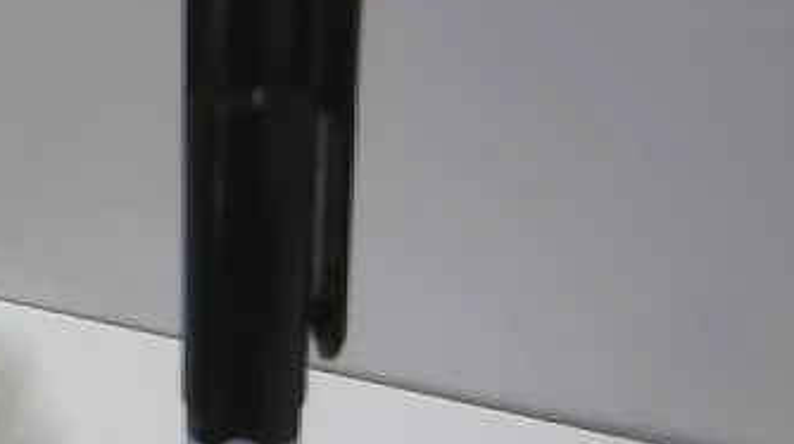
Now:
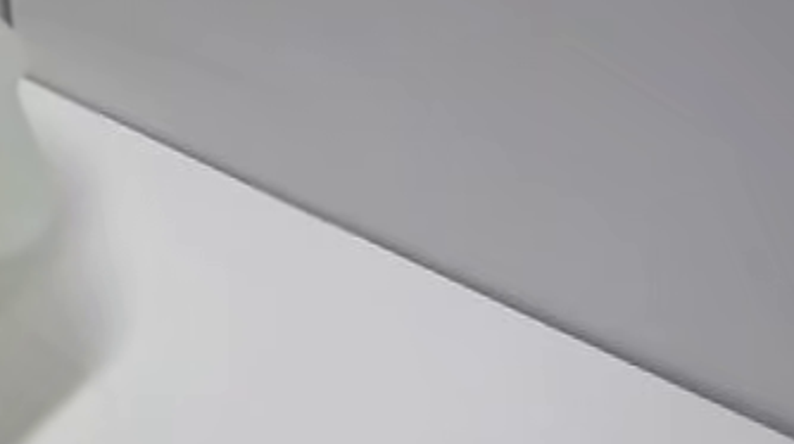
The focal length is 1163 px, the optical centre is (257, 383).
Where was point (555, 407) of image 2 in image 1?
[373, 436]
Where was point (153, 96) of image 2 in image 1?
[58, 285]
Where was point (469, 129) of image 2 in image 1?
hidden
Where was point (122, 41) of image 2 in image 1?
[27, 253]
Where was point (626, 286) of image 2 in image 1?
[401, 342]
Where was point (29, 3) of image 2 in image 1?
out of view
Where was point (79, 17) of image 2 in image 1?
out of view
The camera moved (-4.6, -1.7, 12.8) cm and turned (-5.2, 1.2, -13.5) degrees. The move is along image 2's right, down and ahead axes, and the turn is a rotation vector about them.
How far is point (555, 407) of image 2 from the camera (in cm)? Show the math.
Same point in image 1: (373, 436)
Lens distortion: small
Corrected for the turn = (373, 436) rotated by (5.2, -1.2, 13.5) degrees = (345, 354)
Shift in x = 345 - 555 = -210 px
Pixels from centre = 345 - 257 = 88 px
Depth = (focal length * move right - pixels from centre * move ahead) / shift = (1163 * (-4.6) - 88 * 12.8) / (-210) = (-5349.8 - 1126.4) / (-210) = -6476.2 / (-210) = 30.8 cm
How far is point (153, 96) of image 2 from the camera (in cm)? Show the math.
Same point in image 1: (58, 285)
Lens distortion: small
Corrected for the turn = (58, 285) rotated by (5.2, -1.2, 13.5) degrees = (72, 130)
Shift in x = 72 - 153 = -81 px
Pixels from centre = 72 - 257 = -185 px
Depth = (focal length * move right - pixels from centre * move ahead) / shift = (1163 * (-4.6) - (-185) * 12.8) / (-81) = (-5349.8 - (-2368)) / (-81) = -2981.8 / (-81) = 36.8 cm
